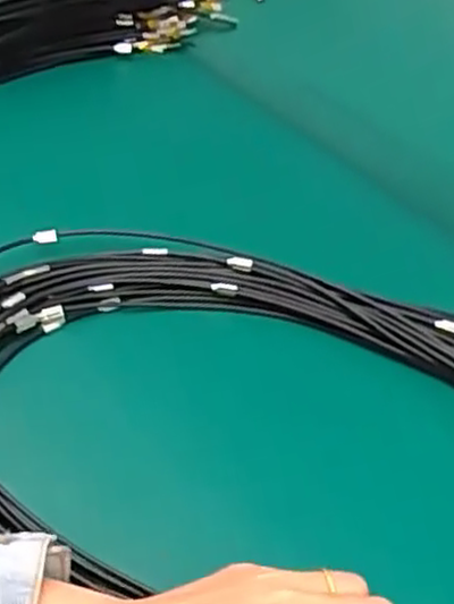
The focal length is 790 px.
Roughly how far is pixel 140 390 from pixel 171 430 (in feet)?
0.128

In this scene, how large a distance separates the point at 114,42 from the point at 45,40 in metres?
0.071

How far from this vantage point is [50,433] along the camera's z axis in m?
0.580

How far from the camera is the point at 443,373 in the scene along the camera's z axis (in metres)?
0.521

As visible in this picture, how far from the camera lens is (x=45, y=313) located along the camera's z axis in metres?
0.524

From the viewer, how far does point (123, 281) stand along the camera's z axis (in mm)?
554

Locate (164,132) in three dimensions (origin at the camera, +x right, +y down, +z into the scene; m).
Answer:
(-0.066, -0.171, 0.829)

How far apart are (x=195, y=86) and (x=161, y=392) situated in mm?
402

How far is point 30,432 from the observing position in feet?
1.891

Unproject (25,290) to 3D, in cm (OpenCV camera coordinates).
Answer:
(-13.5, -0.7, 52.4)

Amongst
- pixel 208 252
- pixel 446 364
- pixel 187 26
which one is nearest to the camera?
pixel 446 364

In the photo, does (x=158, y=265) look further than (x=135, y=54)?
No

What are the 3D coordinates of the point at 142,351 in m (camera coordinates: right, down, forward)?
(-0.061, 0.036, 0.565)

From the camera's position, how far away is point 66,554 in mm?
343

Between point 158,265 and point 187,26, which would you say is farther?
point 187,26

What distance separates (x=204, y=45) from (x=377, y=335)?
18.47 inches

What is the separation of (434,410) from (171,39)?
0.527 m

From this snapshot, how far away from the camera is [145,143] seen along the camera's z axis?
82.7 cm

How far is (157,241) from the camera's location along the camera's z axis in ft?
1.913

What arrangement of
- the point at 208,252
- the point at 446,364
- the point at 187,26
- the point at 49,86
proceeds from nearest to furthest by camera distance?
the point at 446,364, the point at 208,252, the point at 49,86, the point at 187,26

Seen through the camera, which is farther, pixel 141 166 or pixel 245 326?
pixel 141 166

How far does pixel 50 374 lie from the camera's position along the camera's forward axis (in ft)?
1.861

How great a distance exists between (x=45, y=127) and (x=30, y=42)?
0.263ft
